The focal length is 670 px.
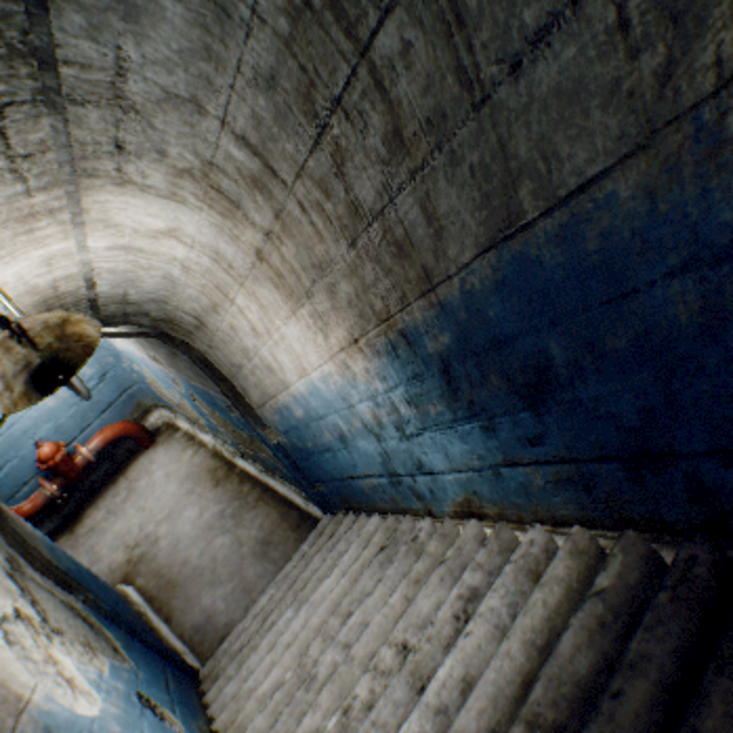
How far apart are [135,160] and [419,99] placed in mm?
1144

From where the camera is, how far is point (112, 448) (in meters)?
8.26

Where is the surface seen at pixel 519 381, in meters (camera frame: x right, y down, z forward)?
(0.50, 0.04, 2.18)

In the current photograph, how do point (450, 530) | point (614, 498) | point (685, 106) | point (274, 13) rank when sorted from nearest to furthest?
point (685, 106) < point (274, 13) < point (614, 498) < point (450, 530)

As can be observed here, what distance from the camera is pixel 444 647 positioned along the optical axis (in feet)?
9.94

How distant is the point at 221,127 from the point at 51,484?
668 centimetres

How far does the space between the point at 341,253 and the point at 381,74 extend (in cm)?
87

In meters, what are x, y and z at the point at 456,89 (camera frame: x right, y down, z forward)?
(0.20, -0.60, 1.40)

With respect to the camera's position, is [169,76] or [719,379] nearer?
[719,379]

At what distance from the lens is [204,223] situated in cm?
269

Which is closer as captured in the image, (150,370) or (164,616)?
(164,616)

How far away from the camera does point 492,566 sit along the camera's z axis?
3185 millimetres

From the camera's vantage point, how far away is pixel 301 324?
3116 millimetres

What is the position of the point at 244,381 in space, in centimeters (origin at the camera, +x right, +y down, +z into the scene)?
(-84, 9, 470)

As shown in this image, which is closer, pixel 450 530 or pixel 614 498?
pixel 614 498

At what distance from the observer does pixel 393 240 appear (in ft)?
6.66

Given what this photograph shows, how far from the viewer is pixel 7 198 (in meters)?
2.14

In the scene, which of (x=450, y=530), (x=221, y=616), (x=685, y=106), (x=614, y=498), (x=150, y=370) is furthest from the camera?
(x=150, y=370)

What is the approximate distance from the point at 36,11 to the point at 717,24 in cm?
133

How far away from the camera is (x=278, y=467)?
21.0 ft

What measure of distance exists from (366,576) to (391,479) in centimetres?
66

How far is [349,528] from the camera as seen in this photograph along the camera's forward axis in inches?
208

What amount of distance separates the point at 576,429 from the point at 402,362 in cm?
77
